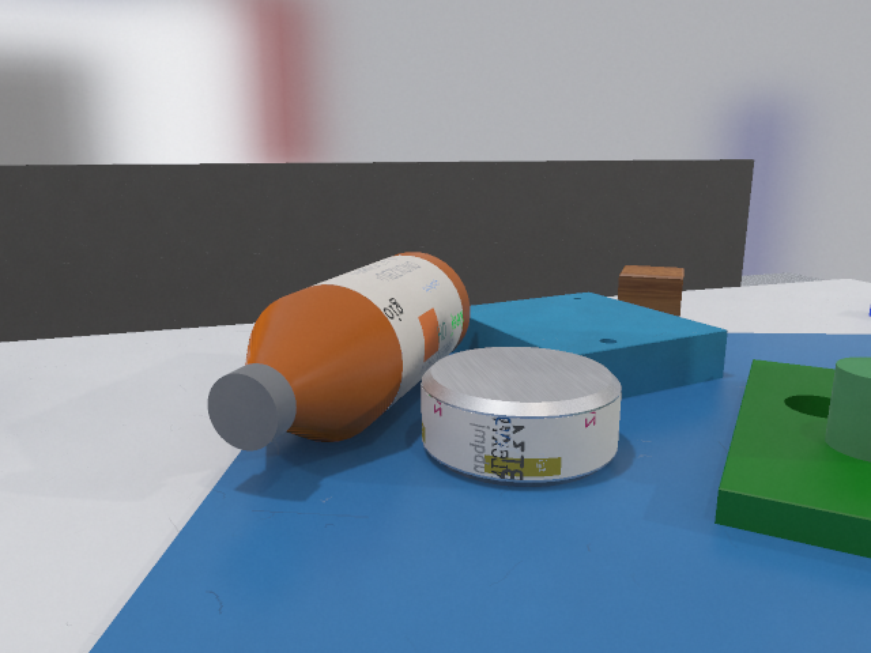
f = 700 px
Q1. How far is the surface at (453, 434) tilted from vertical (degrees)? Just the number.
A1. 0

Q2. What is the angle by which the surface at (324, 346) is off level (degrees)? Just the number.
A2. 51

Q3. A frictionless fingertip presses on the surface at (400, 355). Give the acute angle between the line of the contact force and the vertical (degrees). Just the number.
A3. 83

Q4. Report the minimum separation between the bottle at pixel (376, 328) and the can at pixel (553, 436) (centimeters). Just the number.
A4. 1

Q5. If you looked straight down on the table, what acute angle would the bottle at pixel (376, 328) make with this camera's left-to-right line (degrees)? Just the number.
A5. 71

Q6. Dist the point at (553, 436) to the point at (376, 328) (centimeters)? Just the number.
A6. 9

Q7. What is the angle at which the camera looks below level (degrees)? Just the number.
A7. 14

